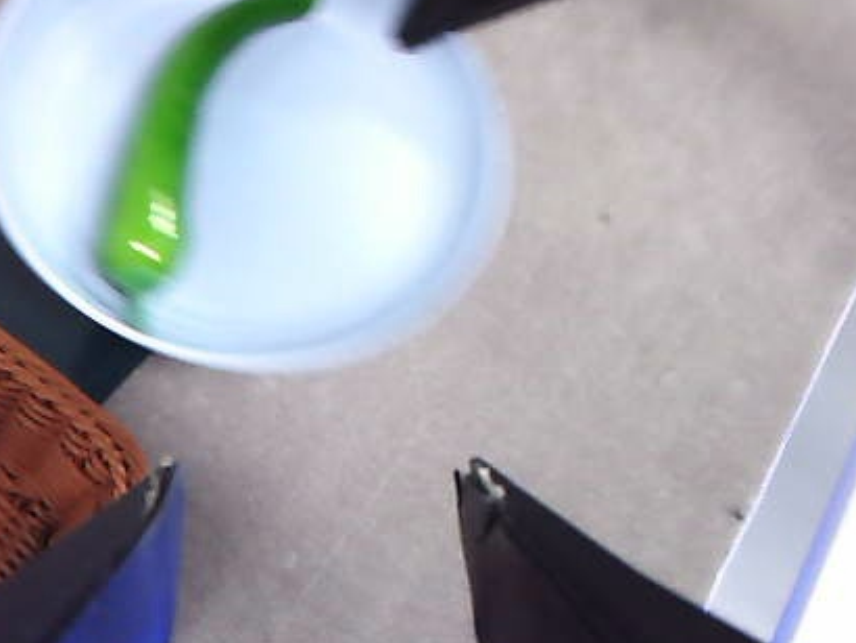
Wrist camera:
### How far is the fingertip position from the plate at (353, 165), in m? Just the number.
0.346

